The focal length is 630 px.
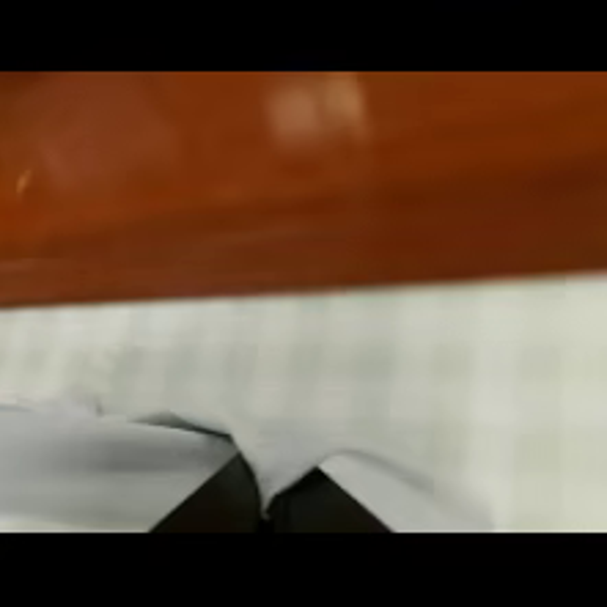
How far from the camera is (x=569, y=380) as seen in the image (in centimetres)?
57.9

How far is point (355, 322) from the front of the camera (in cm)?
67.5

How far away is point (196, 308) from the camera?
76.1cm

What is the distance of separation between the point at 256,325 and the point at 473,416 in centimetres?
25.8

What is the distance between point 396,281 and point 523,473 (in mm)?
234

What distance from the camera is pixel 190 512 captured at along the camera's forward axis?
0.447 feet

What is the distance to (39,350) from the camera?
0.82 meters

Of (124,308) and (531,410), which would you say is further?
(124,308)

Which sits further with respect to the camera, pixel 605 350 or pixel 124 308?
pixel 124 308

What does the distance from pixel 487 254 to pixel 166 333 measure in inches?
14.90

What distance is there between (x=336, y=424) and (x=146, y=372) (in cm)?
24.9

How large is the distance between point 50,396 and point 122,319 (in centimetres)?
13.3

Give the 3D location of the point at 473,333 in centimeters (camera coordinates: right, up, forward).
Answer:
(16.6, -3.0, 62.7)

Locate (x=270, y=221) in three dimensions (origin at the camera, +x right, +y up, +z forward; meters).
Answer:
(-0.041, 0.102, 0.783)

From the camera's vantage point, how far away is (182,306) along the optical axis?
2.529 ft

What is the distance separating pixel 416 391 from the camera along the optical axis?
24.47 inches

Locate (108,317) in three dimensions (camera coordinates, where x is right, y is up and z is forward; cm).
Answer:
(-25.3, -1.8, 80.4)

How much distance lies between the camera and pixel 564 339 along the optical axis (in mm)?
595

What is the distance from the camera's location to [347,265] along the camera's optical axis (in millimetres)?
720

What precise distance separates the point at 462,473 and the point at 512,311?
0.16 metres
